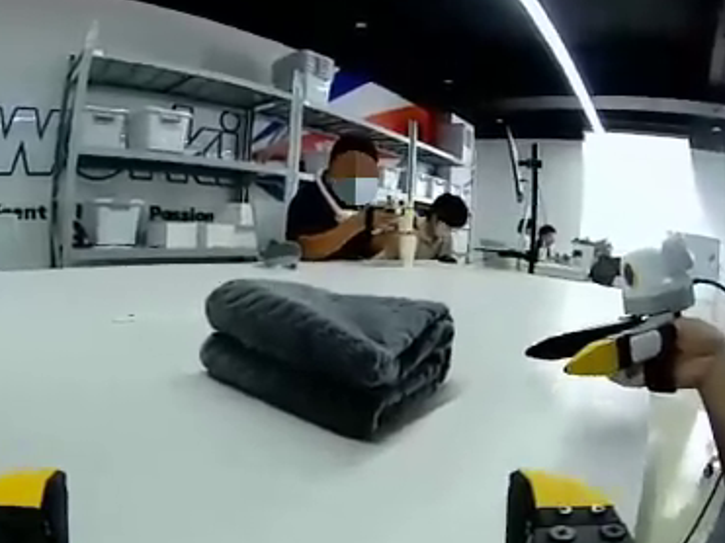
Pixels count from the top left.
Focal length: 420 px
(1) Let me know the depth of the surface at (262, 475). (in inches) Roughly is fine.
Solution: I'd estimate 8 in.
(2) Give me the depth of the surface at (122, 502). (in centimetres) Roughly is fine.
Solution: Somewhere near 16 cm.
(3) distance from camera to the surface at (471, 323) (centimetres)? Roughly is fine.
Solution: Roughly 67 cm.
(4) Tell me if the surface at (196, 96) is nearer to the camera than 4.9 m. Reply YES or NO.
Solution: YES
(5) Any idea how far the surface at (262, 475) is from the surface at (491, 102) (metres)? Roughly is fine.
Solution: Looks like 5.87 m.
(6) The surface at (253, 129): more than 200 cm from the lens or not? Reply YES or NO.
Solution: YES
